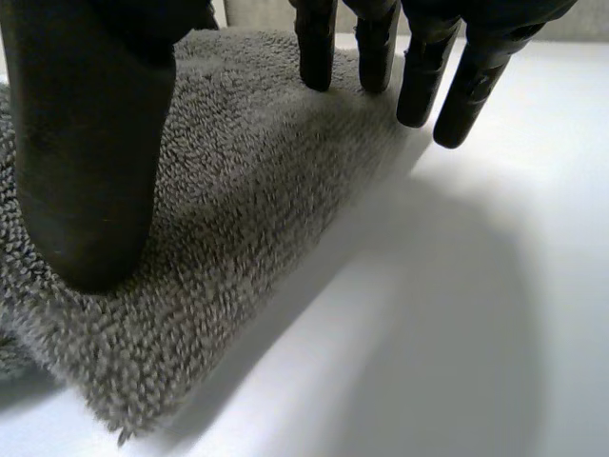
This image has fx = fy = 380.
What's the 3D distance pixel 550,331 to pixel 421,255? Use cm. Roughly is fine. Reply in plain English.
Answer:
A string stretched from pixel 550,331 to pixel 421,255 would measure 7 centimetres.
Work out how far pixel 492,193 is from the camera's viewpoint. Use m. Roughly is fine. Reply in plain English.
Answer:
The estimated depth of pixel 492,193 from the camera is 0.24 metres.
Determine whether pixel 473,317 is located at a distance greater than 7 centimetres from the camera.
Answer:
Yes
